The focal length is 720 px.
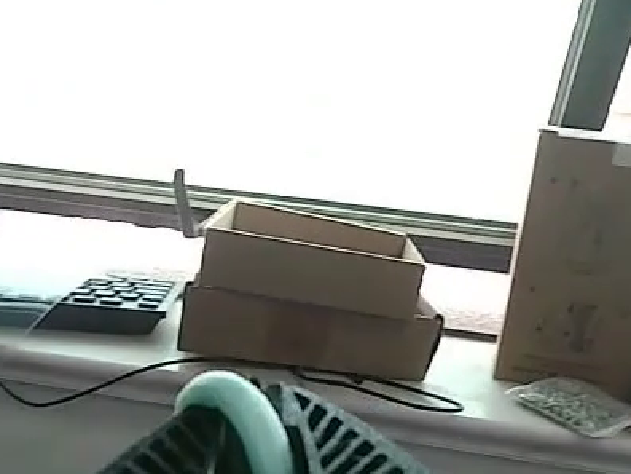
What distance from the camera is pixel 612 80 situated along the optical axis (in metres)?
0.826

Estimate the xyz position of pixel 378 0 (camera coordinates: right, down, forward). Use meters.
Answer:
(0.082, -0.304, 0.953)

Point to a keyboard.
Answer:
(107, 304)

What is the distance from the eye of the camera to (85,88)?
105.1cm

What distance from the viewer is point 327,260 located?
541 millimetres

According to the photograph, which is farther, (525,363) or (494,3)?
(494,3)

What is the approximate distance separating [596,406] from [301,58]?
0.619 meters

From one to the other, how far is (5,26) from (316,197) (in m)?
0.496

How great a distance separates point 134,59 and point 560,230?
691 millimetres

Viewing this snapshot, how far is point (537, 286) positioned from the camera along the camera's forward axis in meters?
0.576

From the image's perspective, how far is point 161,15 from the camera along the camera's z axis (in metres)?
1.004

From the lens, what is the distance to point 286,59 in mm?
996

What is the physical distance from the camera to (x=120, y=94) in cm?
104.6

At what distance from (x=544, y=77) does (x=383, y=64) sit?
21.0 cm

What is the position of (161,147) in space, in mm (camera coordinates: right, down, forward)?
(-223, -129, 1057)

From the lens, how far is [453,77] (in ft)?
3.175
